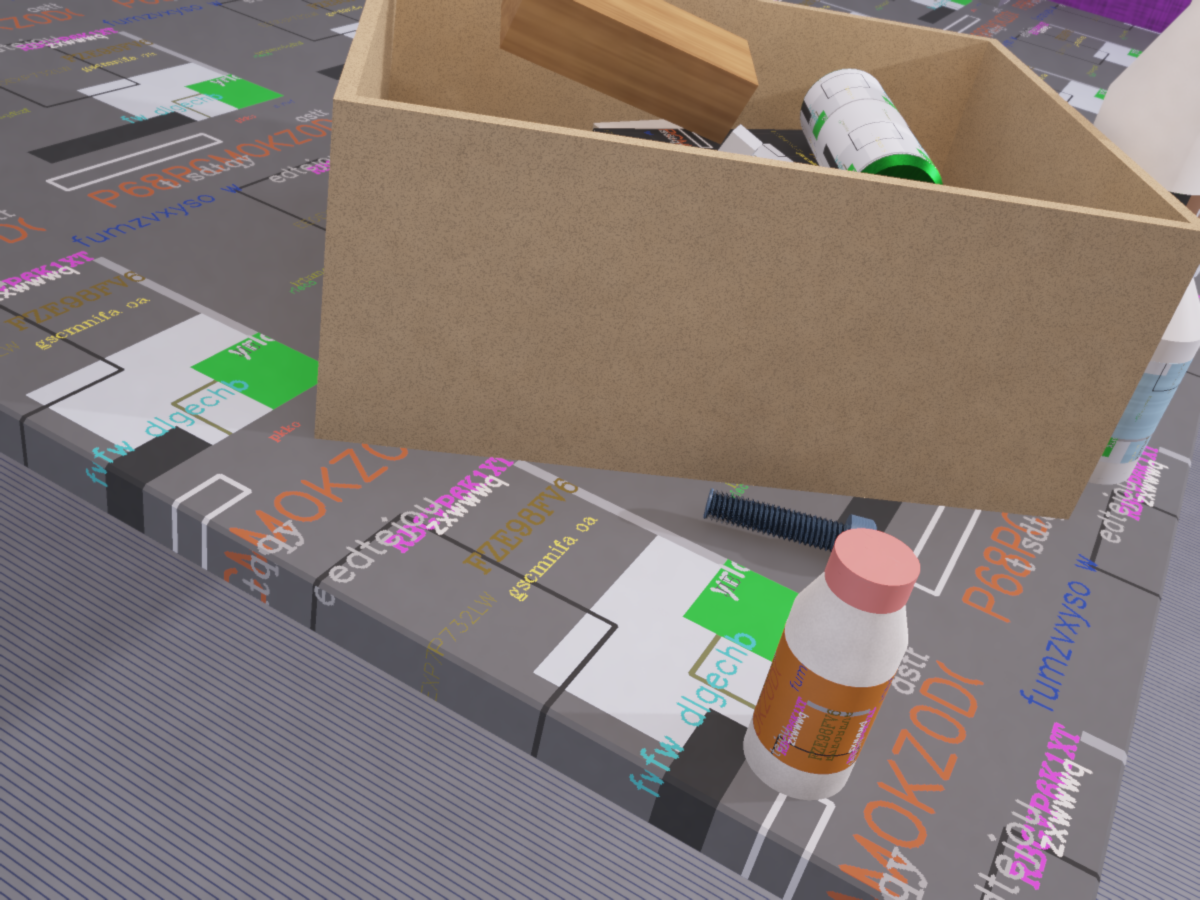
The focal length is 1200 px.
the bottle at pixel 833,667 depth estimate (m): 0.42
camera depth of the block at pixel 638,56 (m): 0.68
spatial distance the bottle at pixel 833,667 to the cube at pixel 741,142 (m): 0.37
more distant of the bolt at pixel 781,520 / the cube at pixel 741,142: cube
